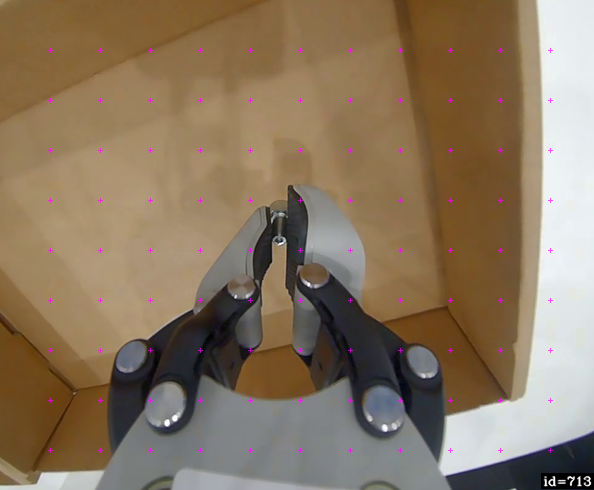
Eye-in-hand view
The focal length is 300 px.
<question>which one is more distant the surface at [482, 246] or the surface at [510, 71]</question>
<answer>surface at [482, 246]</answer>
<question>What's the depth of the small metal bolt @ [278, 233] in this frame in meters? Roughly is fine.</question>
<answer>0.12</answer>
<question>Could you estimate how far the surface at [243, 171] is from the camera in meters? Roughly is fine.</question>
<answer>0.15</answer>
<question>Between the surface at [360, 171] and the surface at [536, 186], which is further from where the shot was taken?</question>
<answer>surface at [360, 171]</answer>
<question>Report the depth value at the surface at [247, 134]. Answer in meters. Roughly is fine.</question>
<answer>0.14</answer>
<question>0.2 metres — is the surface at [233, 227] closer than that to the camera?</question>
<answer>yes</answer>
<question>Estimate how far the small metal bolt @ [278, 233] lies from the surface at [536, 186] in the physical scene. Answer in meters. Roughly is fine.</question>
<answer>0.09</answer>
